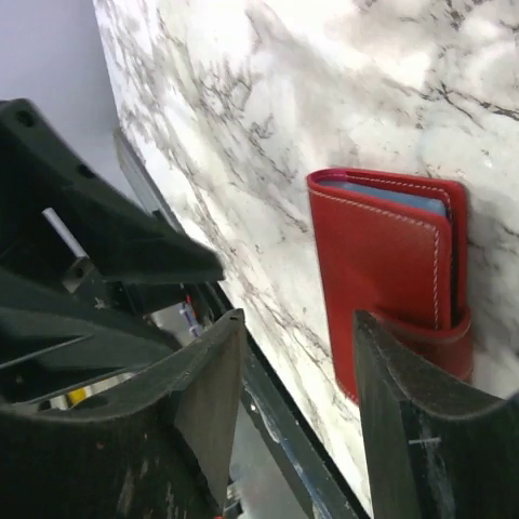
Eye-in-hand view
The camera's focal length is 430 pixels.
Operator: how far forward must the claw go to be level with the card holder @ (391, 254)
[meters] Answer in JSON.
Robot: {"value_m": 0.010}
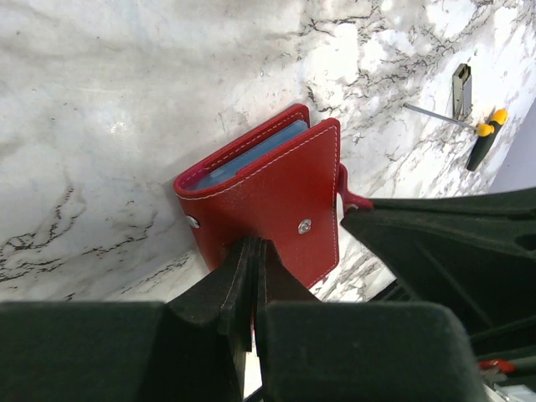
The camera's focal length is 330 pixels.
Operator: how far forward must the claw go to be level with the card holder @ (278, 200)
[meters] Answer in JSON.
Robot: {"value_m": 0.013}
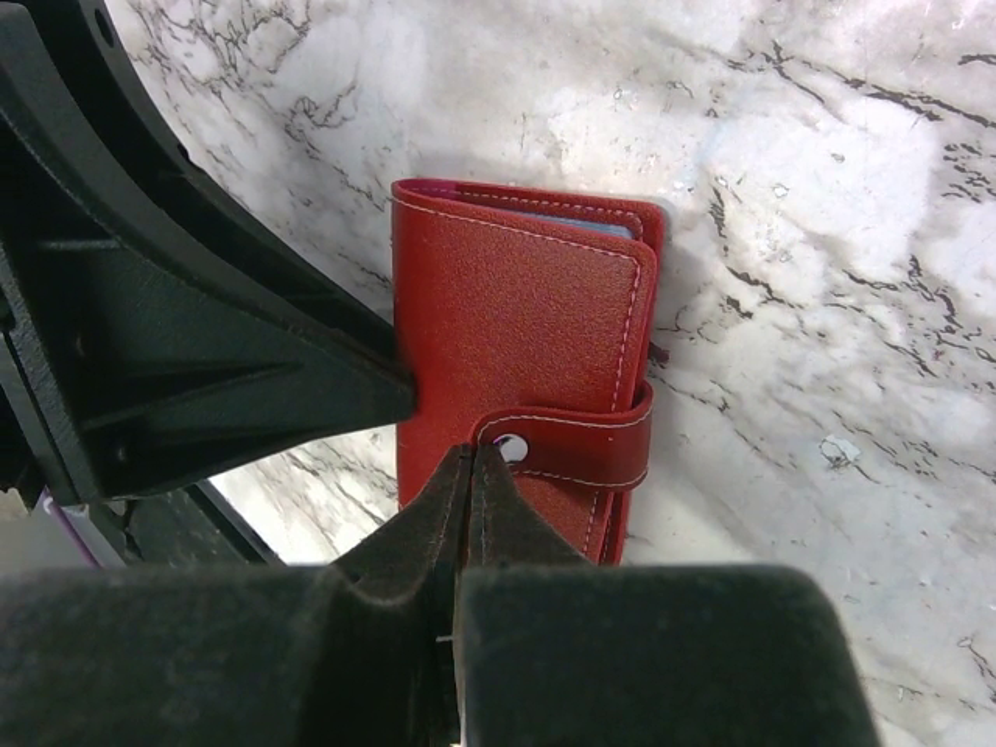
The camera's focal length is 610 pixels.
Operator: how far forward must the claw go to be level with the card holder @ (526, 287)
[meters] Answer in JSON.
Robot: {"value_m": 0.025}
